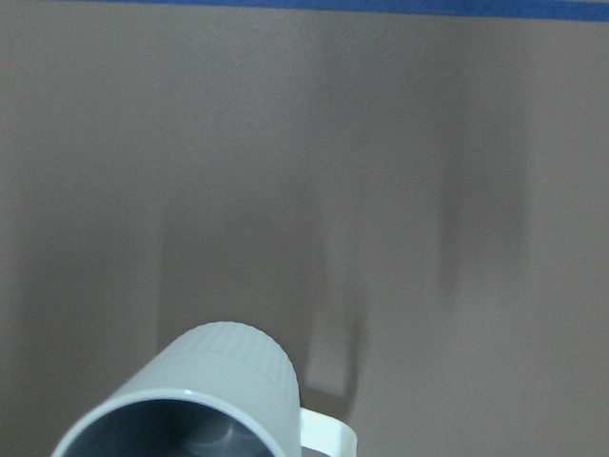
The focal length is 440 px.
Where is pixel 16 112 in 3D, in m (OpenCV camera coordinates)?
(-0.150, -0.059, 0.228)

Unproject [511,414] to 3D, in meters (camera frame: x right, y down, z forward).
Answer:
(0.111, 0.101, 0.237)

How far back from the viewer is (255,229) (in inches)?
9.13

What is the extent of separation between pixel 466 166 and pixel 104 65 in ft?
0.643

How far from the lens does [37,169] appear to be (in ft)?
0.753

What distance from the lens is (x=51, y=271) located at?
232 millimetres

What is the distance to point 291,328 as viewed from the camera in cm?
23.4

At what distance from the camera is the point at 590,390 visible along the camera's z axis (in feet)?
0.778

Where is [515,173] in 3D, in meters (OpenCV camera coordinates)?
(0.110, -0.028, 0.232)

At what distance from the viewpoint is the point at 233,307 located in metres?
0.233

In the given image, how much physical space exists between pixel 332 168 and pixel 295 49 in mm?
65

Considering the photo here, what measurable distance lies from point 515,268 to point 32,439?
275mm

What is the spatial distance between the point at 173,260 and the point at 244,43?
0.119 metres

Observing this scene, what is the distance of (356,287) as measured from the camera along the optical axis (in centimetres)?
23.3

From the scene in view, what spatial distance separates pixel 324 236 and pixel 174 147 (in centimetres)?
9.1

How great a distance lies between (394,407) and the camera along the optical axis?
0.237 m

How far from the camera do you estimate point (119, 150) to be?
0.753 feet

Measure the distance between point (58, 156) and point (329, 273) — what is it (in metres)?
0.154
